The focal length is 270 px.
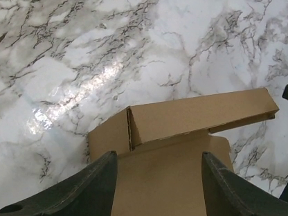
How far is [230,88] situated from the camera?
31.9 cm

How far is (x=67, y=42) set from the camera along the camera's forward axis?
244 millimetres

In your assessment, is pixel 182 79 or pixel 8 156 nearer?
pixel 8 156

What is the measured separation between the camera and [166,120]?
16.6cm

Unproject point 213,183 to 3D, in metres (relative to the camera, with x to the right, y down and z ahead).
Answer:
(0.027, 0.030, 0.104)

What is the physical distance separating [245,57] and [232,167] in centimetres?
14.8

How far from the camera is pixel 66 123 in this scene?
22.4cm

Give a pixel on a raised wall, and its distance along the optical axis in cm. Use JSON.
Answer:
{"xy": [196, 114], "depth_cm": 17.7}

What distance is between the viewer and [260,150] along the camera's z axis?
316mm

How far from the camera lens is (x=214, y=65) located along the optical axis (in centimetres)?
31.7

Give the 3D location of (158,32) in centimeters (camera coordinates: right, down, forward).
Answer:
(1.6, -7.9, 29.1)

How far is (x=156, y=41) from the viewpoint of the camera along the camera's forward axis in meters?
0.286

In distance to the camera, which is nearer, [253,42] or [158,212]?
[158,212]

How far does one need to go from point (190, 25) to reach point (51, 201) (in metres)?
0.276

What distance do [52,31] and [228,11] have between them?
0.742 feet

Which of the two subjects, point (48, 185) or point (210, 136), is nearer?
point (48, 185)

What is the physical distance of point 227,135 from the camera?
0.978 ft

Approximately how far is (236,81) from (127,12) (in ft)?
0.500
